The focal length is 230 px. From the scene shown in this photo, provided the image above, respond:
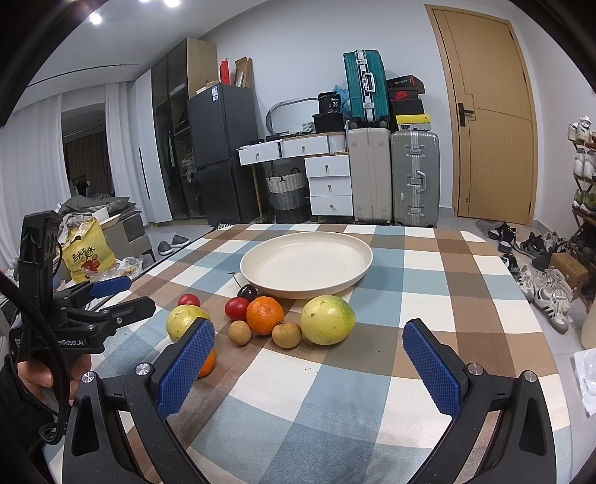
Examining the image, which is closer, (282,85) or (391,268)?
(391,268)

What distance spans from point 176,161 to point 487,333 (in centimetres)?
350.7

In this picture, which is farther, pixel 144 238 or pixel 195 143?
pixel 195 143

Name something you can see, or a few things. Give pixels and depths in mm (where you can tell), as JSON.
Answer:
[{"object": "empty cream plate", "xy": [268, 257], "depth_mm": 444}, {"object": "yellow bag", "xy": [88, 253]}]

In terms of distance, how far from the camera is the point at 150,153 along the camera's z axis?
2680 millimetres

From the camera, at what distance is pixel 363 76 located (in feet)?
4.814

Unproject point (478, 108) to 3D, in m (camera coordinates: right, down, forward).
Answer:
(1.720, -1.511, 1.450)

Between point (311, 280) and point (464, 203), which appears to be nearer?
point (311, 280)

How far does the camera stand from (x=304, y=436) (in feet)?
0.501

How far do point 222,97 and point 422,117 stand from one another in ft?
6.377

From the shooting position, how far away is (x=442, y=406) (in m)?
0.061

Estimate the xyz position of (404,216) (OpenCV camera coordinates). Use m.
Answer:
(0.801, -0.350, 1.782)

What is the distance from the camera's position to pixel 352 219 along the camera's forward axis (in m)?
2.089

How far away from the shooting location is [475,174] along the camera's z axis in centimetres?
179.4

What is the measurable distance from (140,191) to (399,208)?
398.3 cm

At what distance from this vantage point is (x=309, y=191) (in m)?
2.230

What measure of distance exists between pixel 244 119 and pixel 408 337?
106.93 inches

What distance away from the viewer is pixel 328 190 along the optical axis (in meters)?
1.995
